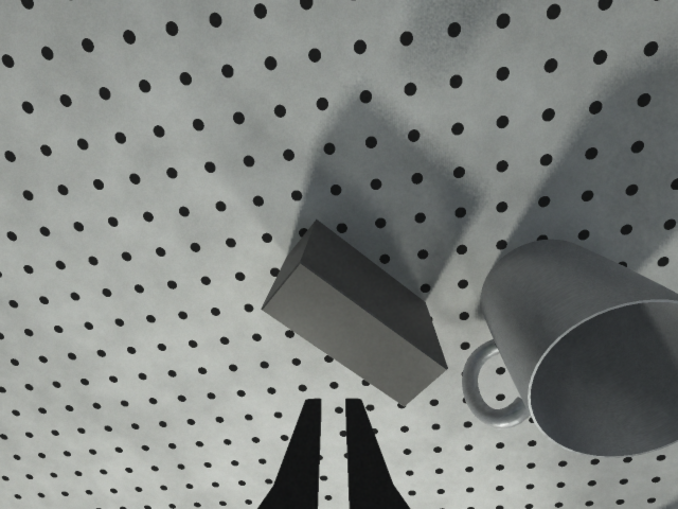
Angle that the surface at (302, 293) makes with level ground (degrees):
0
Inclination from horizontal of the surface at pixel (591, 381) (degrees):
87
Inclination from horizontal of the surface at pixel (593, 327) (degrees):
85
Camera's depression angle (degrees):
68
